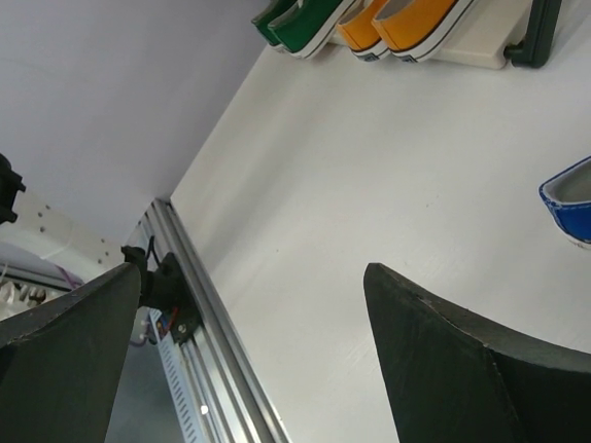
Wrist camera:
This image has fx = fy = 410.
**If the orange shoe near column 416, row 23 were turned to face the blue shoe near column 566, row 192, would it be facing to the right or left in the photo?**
right

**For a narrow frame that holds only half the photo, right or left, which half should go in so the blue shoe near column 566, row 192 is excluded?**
left

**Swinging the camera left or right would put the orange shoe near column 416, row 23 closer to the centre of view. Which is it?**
right

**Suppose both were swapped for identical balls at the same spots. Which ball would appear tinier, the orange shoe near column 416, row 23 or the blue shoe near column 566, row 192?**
the orange shoe

